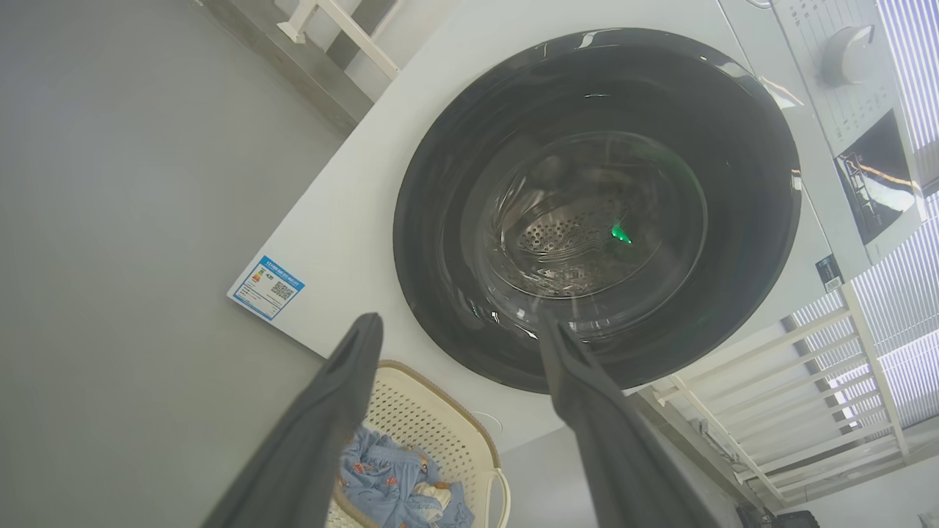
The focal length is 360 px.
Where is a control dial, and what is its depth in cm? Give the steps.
Pixel: (849, 59)
Opposite edges: (846, 28), (850, 84)
Size in pixels = √((850 - 846)² + (84 - 28)²) = 56 px
Real size ≈ 5.4 cm
Distance from the camera = focal length · real size / size in pixels = 360 · 5.4 / 56 = 34.7 cm
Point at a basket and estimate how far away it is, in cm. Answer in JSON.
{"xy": [415, 413], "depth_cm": 62.6}
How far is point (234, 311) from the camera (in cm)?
56.8
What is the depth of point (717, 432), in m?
2.038
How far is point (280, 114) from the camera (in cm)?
99.0
